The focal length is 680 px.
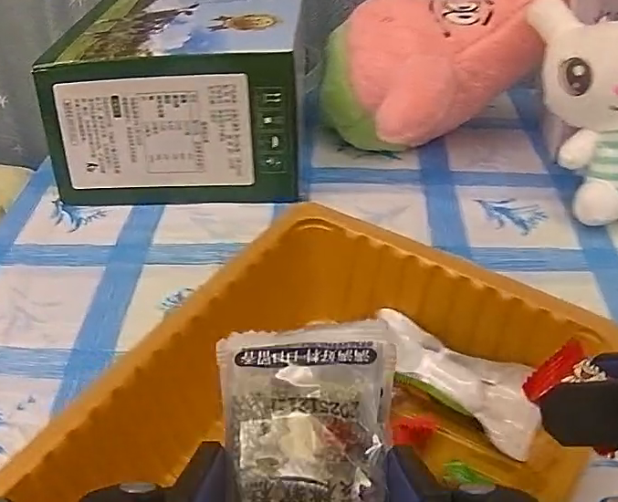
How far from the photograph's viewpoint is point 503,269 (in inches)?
18.64

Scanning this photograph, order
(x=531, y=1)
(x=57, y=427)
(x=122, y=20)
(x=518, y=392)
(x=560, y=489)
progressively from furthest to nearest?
(x=122, y=20) → (x=531, y=1) → (x=518, y=392) → (x=57, y=427) → (x=560, y=489)

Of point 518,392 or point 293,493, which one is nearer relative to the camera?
point 293,493

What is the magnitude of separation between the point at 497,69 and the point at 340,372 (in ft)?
1.542

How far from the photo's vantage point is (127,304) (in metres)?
0.450

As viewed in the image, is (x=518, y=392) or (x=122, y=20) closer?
(x=518, y=392)

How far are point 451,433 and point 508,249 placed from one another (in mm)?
180

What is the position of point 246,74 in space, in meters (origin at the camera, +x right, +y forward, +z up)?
(-0.045, 0.482, 0.128)

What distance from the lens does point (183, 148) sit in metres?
0.518

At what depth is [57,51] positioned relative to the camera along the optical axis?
502mm

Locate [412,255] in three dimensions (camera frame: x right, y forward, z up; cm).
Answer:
(5.8, 38.2, -0.2)

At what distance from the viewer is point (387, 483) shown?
14.0 cm

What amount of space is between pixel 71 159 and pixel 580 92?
1.318 feet

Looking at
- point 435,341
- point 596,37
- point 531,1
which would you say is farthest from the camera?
point 531,1

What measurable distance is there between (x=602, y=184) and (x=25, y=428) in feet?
1.452

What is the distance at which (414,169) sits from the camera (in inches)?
23.08

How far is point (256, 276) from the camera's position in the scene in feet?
1.252

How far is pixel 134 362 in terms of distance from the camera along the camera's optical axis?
32.3 centimetres

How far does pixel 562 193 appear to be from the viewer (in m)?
0.552

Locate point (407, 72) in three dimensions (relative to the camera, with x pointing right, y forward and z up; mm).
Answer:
(79, 536, 145)

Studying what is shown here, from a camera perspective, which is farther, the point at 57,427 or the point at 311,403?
the point at 57,427

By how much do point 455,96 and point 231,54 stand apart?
0.198 metres

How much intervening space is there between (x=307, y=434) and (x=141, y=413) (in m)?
0.197
